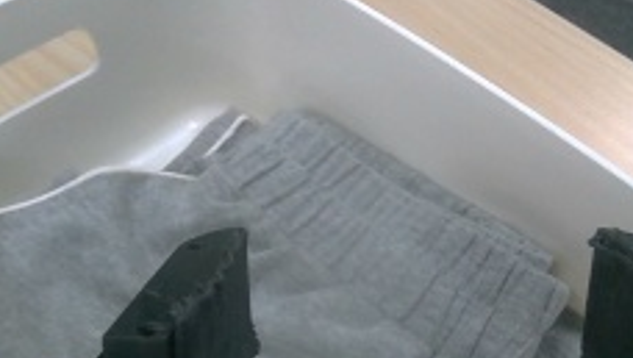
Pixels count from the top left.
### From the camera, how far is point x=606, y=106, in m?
Around 0.331 m.

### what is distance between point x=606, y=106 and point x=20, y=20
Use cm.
28.7 cm

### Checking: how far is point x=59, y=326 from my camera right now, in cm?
Maybe 20.0 cm.

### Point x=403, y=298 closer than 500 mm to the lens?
yes

